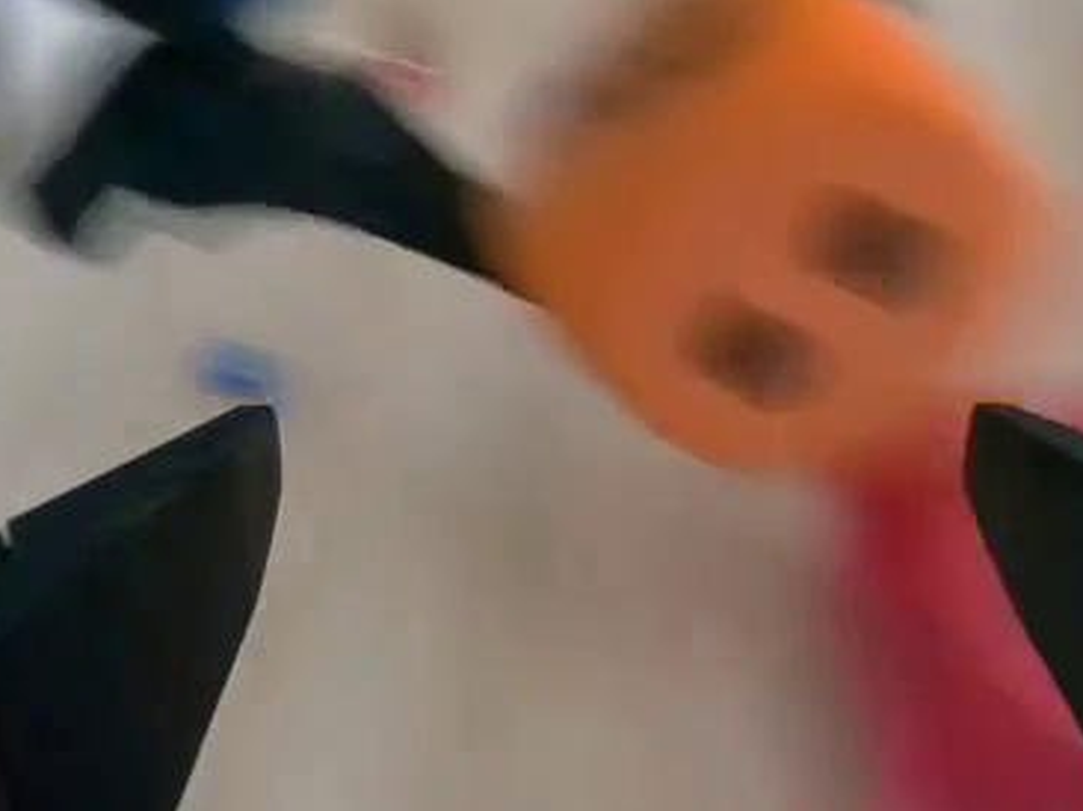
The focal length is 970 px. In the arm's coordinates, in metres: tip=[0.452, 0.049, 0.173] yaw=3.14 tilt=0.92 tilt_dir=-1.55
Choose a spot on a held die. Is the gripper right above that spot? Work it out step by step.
Held die: pixel (788, 247)
Spot straight below the gripper: (605, 705)
Gap right in the image ≈ 0.031 m
Gap up in the image ≈ 0.052 m
Image right, in the arm's axes = (cos(yaw), sin(yaw)) = (cos(3.14), sin(3.14)) = (-1.000, 0.002)
Image up, in the arm's axes = (-sin(yaw), cos(yaw)) = (-0.002, -1.000)
Move = gap right × image right + gap up × image up = 0.031 × (-1.000, 0.002) + 0.052 × (-0.002, -1.000) = (-0.031, -0.052) m
New position = tip + move = (0.452, 0.049) + (-0.031, -0.052) = (0.421, -0.003) m
Distance to move = √((-0.031)² + (-0.052)²) = 0.061 m
Lined up (within 0.02 m)? 0.061 ≥ 0.02, so no
